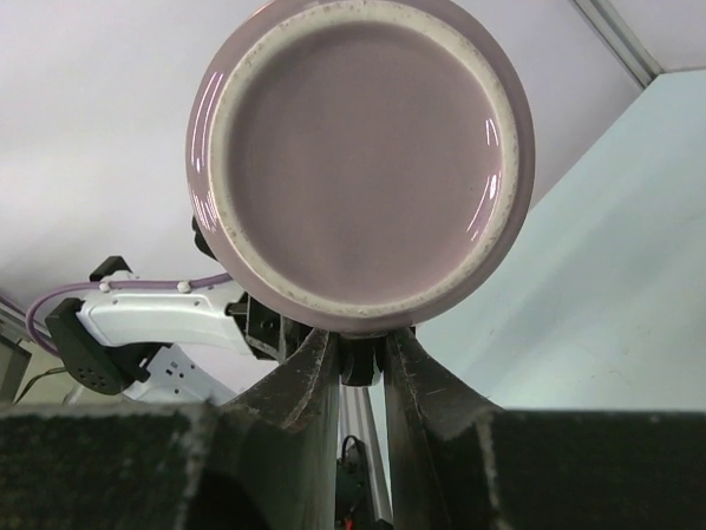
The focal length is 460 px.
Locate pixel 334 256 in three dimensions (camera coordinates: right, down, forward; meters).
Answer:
(-0.005, -0.002, 0.122)

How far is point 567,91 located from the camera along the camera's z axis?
2.535ft

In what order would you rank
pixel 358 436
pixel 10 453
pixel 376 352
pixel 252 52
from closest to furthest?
pixel 10 453
pixel 252 52
pixel 376 352
pixel 358 436

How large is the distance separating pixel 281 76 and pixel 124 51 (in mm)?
732

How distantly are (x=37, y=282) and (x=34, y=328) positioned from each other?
0.382 m

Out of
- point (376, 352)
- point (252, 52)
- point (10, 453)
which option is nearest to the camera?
point (10, 453)

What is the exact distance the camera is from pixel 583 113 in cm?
78.6

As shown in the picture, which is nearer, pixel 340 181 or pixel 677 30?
pixel 340 181

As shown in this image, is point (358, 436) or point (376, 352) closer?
point (376, 352)

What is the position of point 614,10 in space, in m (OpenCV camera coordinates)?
(0.406, -0.396, 0.704)

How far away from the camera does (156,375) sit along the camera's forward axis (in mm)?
504

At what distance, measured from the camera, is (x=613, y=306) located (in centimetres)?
48.7

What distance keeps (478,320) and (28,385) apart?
2.375ft

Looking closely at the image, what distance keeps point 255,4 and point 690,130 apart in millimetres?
628

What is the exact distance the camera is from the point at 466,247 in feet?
0.394

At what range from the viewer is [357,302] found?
0.398 feet

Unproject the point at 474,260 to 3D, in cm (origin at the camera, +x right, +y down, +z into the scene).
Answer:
(3.2, -0.1, 12.0)

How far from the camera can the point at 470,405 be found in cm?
7.6

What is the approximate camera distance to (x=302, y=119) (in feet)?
0.384

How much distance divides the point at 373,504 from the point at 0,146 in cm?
78.1

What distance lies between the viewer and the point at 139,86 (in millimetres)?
725

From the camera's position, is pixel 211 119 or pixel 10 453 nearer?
pixel 10 453

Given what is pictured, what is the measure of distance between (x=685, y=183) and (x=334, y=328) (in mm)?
562
